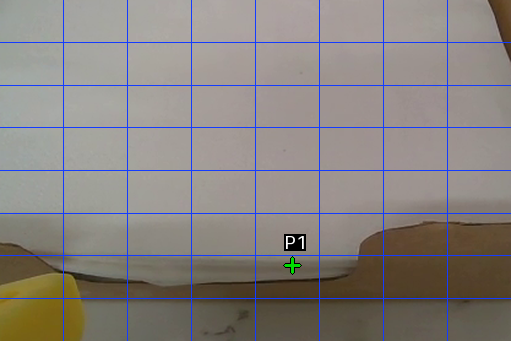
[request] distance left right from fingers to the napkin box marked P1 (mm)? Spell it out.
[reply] seven millimetres left
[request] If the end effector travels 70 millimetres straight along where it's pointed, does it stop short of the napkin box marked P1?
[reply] no
